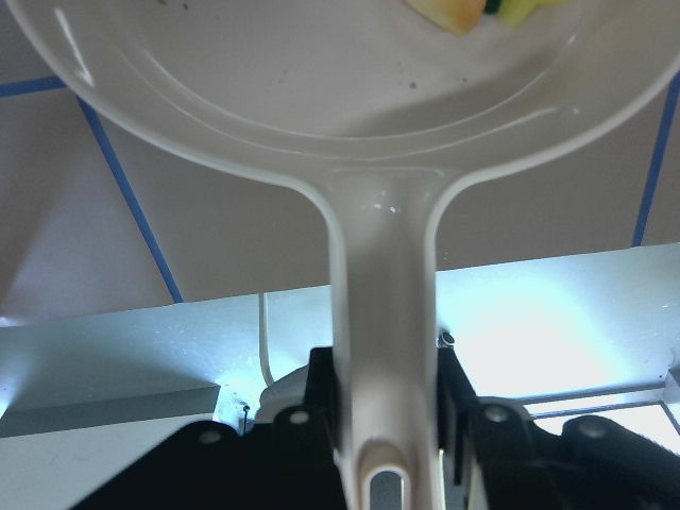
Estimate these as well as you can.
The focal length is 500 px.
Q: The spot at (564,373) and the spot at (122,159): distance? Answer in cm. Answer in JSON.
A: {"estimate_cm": 198.4}
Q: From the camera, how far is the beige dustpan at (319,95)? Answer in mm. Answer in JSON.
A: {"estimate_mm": 185}
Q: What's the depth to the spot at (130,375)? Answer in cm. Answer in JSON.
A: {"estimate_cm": 186.0}
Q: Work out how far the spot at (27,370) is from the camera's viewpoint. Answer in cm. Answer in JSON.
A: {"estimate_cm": 181.8}
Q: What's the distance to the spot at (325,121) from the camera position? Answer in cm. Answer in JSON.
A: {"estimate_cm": 18.4}
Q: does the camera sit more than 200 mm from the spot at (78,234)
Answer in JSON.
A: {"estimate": true}
